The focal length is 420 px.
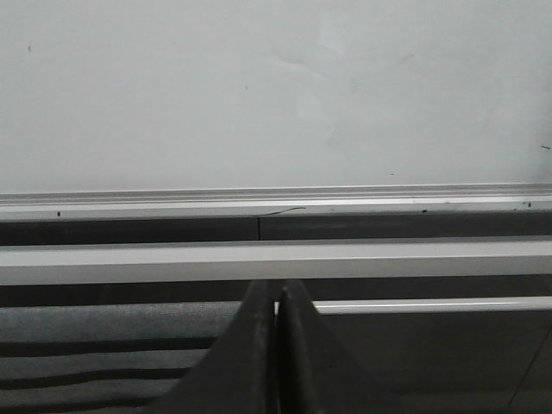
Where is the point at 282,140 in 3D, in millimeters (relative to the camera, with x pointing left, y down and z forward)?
(-3, -28, 239)

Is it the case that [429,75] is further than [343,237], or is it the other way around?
[343,237]

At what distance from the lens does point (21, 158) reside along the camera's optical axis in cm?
24.8

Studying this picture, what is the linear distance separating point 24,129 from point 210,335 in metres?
0.198

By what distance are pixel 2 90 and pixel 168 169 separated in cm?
9.3

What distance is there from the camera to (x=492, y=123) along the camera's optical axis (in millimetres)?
231

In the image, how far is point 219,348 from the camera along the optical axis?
0.257 ft

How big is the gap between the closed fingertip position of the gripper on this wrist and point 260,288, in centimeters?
1.6

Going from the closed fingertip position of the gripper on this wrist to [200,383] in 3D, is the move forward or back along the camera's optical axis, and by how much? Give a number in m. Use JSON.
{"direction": "back", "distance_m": 0.049}

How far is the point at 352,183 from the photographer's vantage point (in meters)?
0.255

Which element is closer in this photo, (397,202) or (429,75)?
(429,75)

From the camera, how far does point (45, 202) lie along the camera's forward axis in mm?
265

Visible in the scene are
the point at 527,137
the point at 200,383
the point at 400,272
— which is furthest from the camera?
the point at 400,272

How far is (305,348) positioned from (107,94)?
7.51 inches

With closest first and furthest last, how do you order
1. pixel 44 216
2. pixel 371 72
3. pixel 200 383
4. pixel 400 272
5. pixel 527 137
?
pixel 200 383 → pixel 371 72 → pixel 527 137 → pixel 44 216 → pixel 400 272

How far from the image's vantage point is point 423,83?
218 mm

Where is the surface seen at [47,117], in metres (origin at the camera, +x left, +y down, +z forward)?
(0.124, -0.039, 0.233)

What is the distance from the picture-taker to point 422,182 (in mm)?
254

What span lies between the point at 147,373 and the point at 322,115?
26.9 centimetres

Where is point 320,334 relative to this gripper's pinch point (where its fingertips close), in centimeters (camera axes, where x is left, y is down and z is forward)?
(-0.9, -0.5, -3.2)

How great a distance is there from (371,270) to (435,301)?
0.071m

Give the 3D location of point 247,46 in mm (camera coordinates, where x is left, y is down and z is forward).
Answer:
(14, -70, 209)

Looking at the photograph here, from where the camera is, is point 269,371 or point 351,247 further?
point 351,247

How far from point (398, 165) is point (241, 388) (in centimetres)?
20.1

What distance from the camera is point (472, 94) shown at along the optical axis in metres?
0.222

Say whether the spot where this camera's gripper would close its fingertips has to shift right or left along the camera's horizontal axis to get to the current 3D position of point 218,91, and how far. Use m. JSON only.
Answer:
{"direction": "left", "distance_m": 0.030}

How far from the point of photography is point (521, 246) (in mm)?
286
